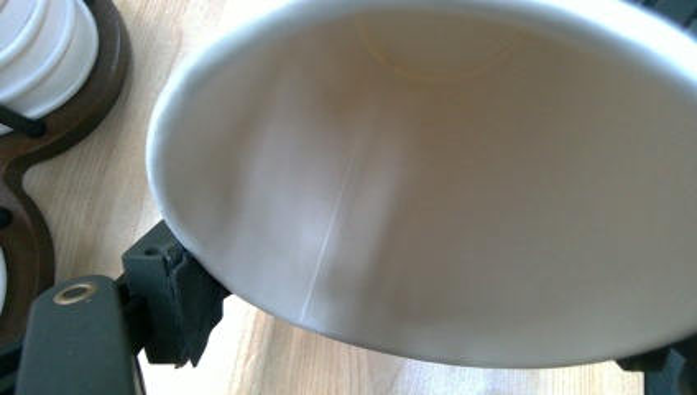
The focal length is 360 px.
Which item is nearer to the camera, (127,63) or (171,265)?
(171,265)

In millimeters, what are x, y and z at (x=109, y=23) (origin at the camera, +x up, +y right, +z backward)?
(78, -108, -159)

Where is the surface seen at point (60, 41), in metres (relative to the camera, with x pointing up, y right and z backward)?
(0.059, -0.109, -0.134)

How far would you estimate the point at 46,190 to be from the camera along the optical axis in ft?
0.495

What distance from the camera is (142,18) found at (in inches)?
6.81

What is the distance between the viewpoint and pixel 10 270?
0.433 feet

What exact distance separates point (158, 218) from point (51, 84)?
0.212ft

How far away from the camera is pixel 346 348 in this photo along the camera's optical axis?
154 mm

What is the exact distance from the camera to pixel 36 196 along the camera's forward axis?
0.492ft

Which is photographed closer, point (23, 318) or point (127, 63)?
point (23, 318)

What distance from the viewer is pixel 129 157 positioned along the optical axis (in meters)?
0.158

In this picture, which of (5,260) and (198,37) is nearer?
(5,260)

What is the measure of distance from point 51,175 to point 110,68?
5.3 cm

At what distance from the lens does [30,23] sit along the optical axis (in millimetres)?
121

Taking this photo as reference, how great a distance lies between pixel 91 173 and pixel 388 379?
0.157m

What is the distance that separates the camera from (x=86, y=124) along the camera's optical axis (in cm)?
15.2

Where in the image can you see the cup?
[459, 180]
